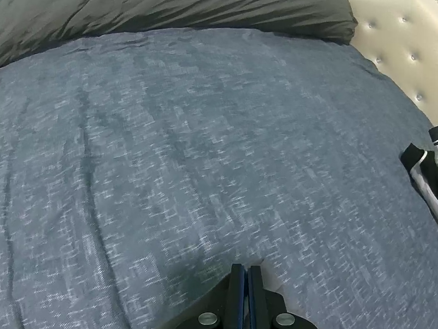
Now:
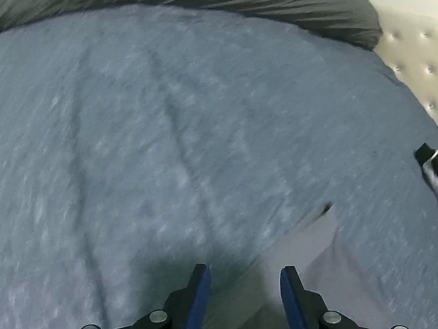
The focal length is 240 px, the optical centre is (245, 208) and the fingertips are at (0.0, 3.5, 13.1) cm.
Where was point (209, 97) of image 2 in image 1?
[134, 137]
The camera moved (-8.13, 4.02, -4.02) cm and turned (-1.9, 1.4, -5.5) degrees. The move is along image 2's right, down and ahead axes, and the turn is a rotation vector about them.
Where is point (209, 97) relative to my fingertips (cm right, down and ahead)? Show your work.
Same point in image 1: (134, 137)
Lens distortion: too large to triangulate
Estimated depth ≈ 28.3 cm
Right of the camera ≈ -4.7 cm
Down from the camera ≈ -14.2 cm
From the fingertips = (right, down, depth) - fingertips = (-4.7, -14.2, 28.3) - (0.0, 3.5, 13.1) = (-4.7, -17.7, 15.2) cm
Is that point where the fingertips would close? no
